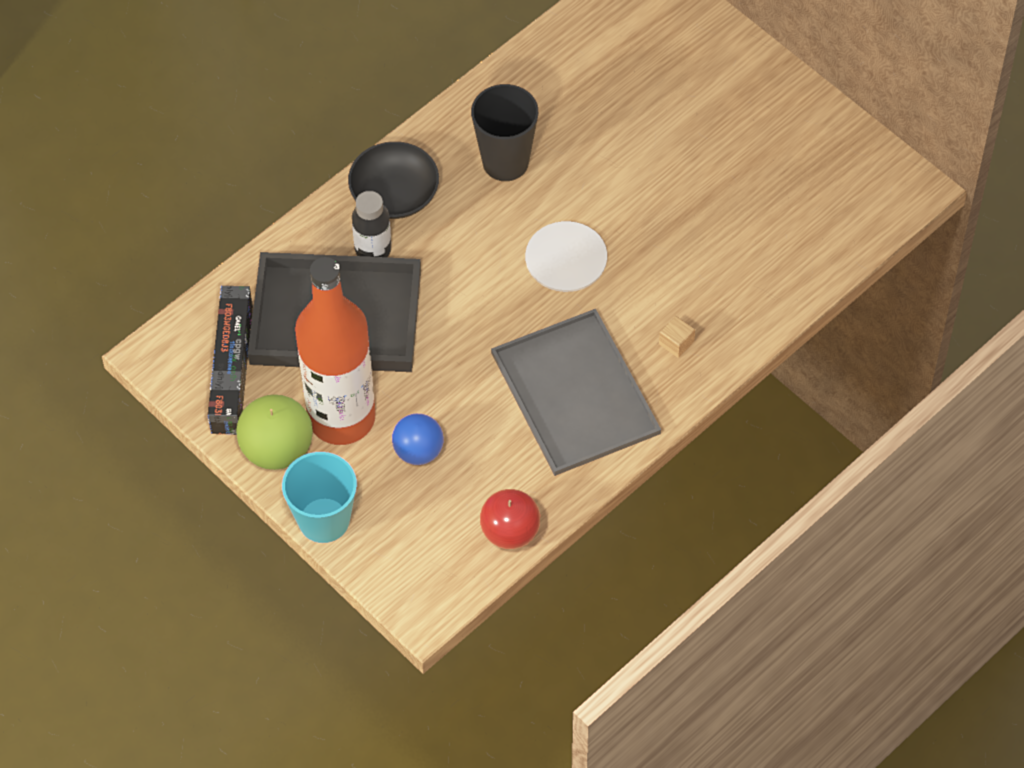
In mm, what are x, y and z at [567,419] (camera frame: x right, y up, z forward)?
(62, -39, 3317)

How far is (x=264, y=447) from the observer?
10.610 feet

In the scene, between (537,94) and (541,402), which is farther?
(537,94)

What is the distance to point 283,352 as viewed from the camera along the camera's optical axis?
3341 millimetres

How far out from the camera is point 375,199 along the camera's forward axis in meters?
3.359

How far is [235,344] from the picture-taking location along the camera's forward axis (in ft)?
10.901

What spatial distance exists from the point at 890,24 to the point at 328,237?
26.97 inches

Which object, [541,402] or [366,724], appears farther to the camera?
[366,724]

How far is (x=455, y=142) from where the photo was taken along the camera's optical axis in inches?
138.25

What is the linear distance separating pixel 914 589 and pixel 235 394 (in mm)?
807

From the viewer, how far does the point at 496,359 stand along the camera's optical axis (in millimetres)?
3349

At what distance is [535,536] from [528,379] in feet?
0.645

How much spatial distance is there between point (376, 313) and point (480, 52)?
3.801 ft

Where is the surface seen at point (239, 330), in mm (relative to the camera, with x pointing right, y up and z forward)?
(-304, 60, 3332)

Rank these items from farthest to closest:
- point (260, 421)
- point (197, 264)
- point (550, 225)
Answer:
point (197, 264)
point (550, 225)
point (260, 421)

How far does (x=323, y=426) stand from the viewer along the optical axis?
10.755 ft

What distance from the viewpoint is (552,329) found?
337.2 cm
